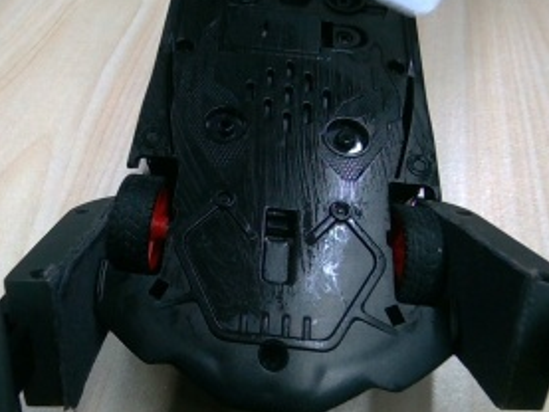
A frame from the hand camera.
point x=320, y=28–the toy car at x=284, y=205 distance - 43mm.
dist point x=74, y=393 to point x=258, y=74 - 69mm.
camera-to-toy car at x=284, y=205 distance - 80mm.
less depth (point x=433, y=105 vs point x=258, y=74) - Point x=258, y=74.
